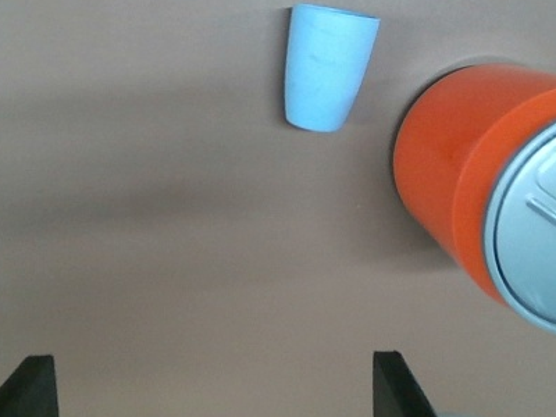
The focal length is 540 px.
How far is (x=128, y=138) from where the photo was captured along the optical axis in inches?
20.83

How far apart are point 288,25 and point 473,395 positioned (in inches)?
18.57

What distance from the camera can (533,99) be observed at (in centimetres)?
36.9

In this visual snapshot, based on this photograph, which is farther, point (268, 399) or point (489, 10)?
point (268, 399)

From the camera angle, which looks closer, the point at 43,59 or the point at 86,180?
the point at 43,59

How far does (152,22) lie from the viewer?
493 mm

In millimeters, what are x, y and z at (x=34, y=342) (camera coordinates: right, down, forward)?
(-274, 150, 601)

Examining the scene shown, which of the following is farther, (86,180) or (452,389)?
(452,389)

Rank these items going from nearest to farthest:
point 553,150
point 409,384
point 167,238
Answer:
point 409,384
point 553,150
point 167,238

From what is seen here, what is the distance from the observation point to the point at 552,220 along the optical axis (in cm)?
36.0

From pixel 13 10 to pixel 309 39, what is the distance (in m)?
0.28

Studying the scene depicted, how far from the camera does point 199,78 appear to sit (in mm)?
513

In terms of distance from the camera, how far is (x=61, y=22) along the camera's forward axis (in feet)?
1.60

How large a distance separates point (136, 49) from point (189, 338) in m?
0.32

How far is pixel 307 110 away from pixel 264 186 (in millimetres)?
108

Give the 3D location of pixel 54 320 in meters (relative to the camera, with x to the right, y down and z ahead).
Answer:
(-0.247, 0.123, 0.593)

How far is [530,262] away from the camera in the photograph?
370 mm

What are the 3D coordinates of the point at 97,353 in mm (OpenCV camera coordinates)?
(-203, 163, 610)

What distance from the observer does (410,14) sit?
19.84 inches

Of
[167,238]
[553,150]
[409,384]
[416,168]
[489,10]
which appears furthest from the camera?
[167,238]

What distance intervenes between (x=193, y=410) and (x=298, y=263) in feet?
0.73

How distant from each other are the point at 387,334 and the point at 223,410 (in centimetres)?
21.0

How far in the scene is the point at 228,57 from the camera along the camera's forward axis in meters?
0.51
